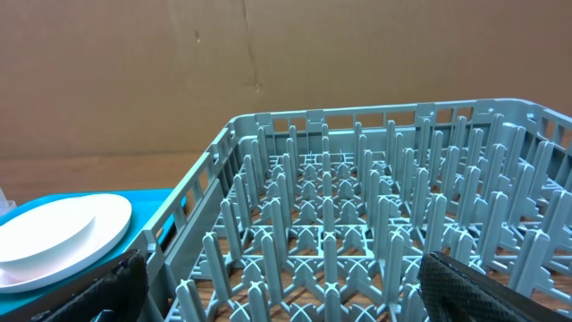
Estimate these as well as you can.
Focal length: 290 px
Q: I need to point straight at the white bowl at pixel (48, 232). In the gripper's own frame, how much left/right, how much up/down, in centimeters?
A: left: 28.6 cm, down: 15.4 cm
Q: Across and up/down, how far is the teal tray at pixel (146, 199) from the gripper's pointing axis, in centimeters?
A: left: 22.9 cm, down: 18.7 cm
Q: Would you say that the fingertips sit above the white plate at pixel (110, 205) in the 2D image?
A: no
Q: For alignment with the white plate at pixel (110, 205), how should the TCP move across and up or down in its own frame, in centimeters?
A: left: 25.9 cm, down: 16.8 cm
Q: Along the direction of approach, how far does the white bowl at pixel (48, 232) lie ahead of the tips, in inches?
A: 8.1 in
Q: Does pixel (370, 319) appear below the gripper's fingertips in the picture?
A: yes
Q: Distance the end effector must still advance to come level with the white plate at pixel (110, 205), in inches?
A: 11.3 in
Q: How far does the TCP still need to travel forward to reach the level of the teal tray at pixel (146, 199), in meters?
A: 0.332 m
